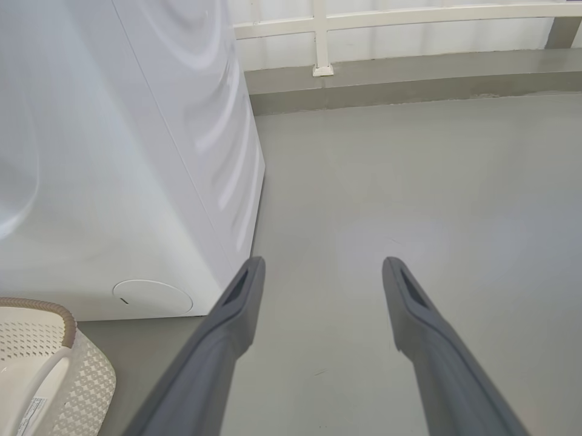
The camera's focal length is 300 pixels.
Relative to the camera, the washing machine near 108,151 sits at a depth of 0.252 metres.
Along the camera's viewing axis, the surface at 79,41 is 0.194 metres out.
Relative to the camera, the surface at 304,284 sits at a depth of 0.493 metres.
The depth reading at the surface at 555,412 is 0.310 metres.
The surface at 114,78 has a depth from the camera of 0.218 metres.
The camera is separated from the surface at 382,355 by 0.394 metres.
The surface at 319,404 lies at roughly 0.368 metres from the camera.
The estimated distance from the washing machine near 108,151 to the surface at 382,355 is 0.391 metres.
